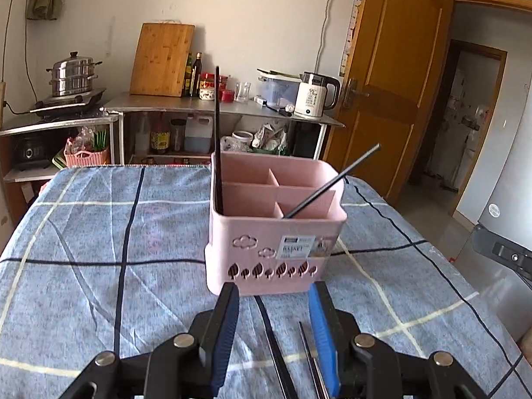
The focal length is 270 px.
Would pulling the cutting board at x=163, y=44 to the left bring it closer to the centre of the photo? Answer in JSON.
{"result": "no"}
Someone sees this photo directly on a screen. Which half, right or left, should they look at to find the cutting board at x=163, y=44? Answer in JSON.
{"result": "left"}
